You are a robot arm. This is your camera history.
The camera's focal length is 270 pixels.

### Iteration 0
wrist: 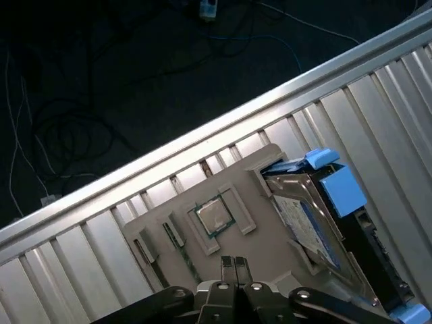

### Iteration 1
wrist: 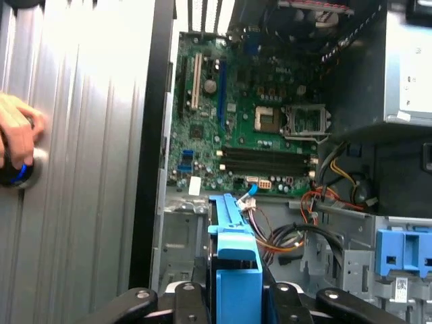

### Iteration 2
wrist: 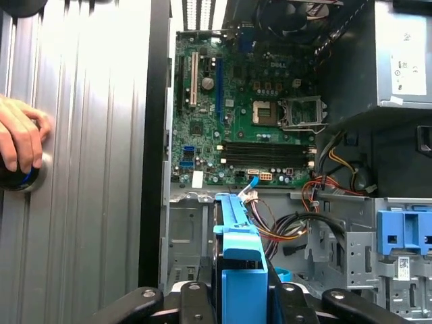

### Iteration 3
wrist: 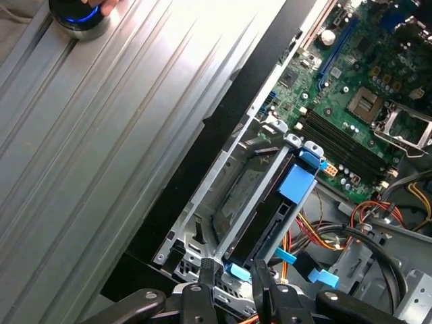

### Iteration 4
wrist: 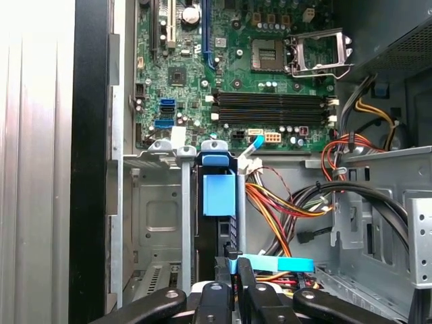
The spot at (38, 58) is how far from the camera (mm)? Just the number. 315
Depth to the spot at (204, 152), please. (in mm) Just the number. 171
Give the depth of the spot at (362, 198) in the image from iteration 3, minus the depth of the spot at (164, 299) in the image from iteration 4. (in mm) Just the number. 269
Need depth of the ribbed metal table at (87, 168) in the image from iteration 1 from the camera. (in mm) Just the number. 421
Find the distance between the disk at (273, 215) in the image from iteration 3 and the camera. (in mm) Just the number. 217
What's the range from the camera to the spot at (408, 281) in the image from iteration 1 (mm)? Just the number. 283
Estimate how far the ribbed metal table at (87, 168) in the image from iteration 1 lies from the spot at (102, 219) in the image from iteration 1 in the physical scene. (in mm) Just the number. 83
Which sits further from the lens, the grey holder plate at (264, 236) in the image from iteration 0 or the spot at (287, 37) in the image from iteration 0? spot at (287, 37) in the image from iteration 0
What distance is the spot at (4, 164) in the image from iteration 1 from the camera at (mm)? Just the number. 360
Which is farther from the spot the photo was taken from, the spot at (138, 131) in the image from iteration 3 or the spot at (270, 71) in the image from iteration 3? spot at (138, 131) in the image from iteration 3
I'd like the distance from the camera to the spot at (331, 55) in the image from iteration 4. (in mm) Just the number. 328
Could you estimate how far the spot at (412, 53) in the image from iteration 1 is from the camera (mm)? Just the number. 304
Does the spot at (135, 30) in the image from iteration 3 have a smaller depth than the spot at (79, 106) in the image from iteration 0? Yes
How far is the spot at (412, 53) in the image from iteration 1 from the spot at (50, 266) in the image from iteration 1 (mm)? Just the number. 570
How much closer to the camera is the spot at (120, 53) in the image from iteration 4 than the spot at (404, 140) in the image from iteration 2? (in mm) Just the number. 229
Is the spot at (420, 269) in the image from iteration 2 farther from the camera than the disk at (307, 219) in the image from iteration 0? Yes
